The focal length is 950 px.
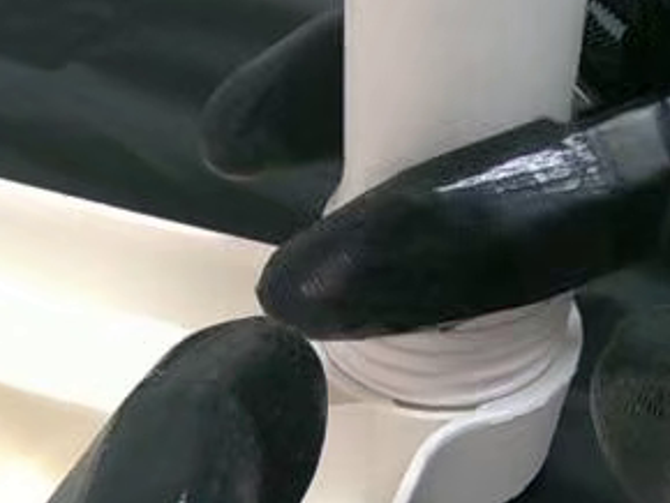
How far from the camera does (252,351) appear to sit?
88mm

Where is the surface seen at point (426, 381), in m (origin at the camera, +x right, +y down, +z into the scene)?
(0.014, 0.020, 0.145)

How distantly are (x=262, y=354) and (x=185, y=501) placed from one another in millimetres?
27

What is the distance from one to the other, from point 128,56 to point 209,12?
3.3 cm

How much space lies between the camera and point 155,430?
71 millimetres

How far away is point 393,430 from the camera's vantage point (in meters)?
0.149

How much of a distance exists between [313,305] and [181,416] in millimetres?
60

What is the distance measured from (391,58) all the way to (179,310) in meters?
0.077

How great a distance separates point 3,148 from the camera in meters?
0.248

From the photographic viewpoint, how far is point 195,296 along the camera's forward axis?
0.184m

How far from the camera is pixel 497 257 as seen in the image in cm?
12.1

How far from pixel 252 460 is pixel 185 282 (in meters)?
0.113

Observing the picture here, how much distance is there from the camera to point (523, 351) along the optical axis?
14.4cm

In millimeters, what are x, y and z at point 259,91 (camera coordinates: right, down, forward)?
(-14, -30, 177)

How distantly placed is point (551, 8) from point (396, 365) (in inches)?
2.25

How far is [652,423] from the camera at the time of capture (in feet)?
0.277

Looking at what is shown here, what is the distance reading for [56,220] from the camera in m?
0.189

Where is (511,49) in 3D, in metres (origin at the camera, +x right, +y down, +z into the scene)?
(0.024, -0.027, 0.126)
